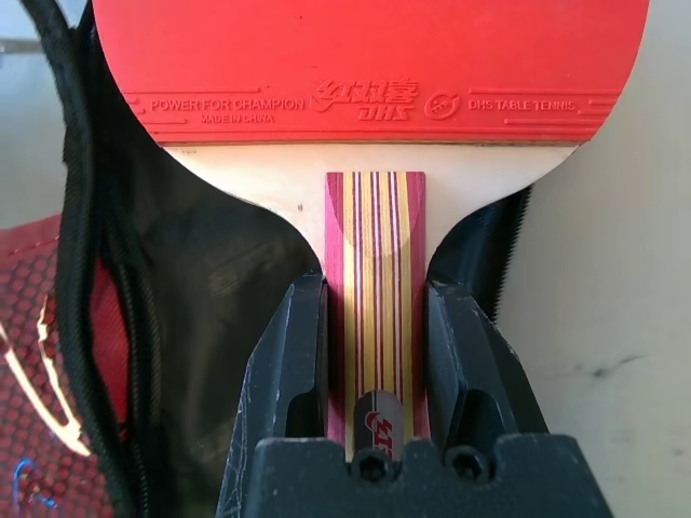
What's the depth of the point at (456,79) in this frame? 4.1 in.
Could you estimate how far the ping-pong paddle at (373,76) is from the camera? 4.0 in.
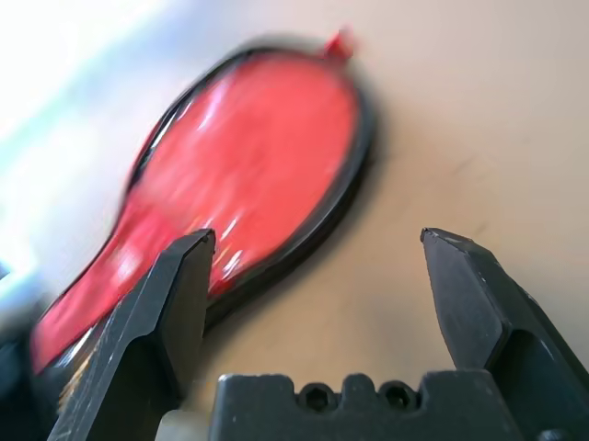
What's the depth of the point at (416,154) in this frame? 8.4 in.
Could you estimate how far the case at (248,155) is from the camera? 9.7 in.
